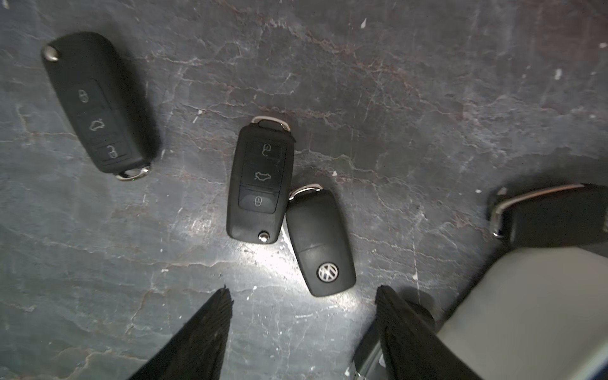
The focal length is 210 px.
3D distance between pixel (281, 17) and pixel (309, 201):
9.5 cm.
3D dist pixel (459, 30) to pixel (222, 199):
16.6 cm.
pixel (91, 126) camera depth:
11.0 cm.
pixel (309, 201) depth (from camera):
12.4 cm.
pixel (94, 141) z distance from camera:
11.2 cm.
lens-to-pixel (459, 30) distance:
11.8 cm.
